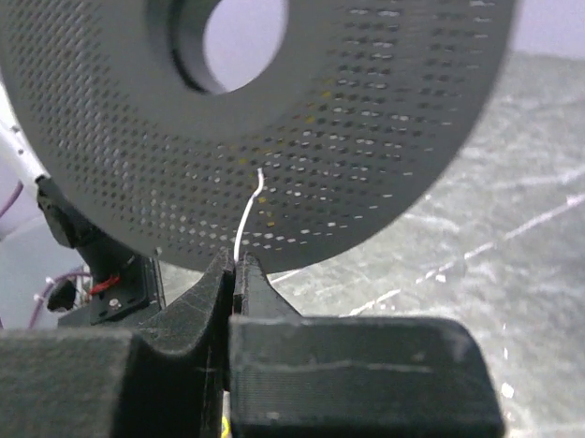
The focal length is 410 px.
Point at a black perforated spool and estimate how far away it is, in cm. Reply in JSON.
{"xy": [351, 120], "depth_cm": 14.2}
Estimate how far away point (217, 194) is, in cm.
16.4
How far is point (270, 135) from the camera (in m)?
0.152
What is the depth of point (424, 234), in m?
0.421
